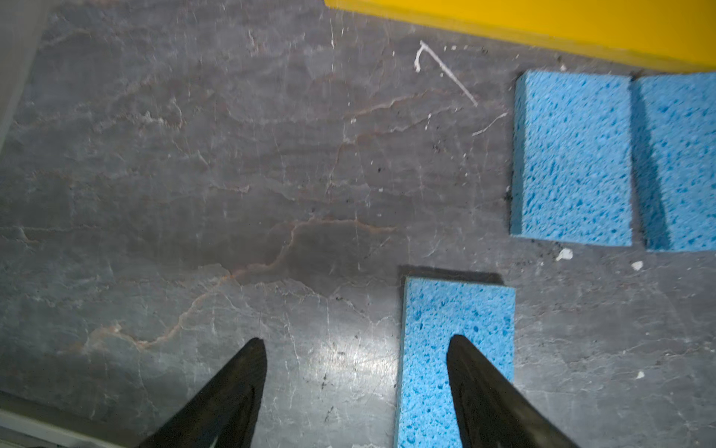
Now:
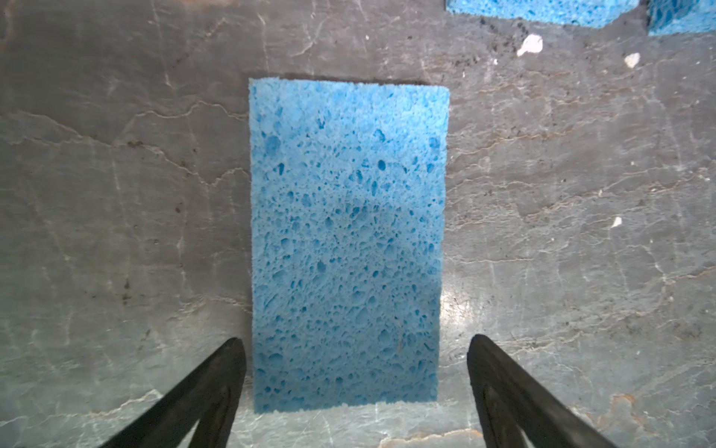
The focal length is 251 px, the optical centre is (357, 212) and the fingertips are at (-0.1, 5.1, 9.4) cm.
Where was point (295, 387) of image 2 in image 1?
out of view
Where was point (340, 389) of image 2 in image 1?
out of view
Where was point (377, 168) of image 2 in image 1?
[473, 330]
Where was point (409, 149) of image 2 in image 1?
[492, 321]
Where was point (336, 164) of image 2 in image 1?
[450, 326]
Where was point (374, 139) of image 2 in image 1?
[472, 313]
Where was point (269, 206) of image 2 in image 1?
[413, 347]
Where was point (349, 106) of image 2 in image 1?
[458, 295]
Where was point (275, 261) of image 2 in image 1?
[415, 379]
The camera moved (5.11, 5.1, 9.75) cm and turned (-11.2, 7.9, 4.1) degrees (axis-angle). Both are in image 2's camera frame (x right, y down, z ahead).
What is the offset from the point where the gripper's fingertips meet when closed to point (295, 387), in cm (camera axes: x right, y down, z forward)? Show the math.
Match in image 1: out of view, so can't triangulate
Depth by eye ≈ 9.9 cm
Right of the camera ≈ -2.5 cm
Down from the camera ≈ 6.5 cm
Offset = (right, down, depth) − fingertips = (-2.5, 6.5, 9.9) − (-0.1, 5.1, 9.4) = (-2.4, 1.4, 0.5) cm
Between the fingers? maybe
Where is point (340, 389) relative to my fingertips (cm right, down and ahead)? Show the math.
Match in image 1: out of view, so can't triangulate
Depth by eye ≈ 10.2 cm
Right of the camera ≈ -0.7 cm
Down from the camera ≈ 6.7 cm
Offset = (right, down, depth) − fingertips = (-0.7, 6.7, 10.2) − (-0.1, 5.1, 9.4) = (-0.6, 1.6, 0.8) cm
Between the fingers? no
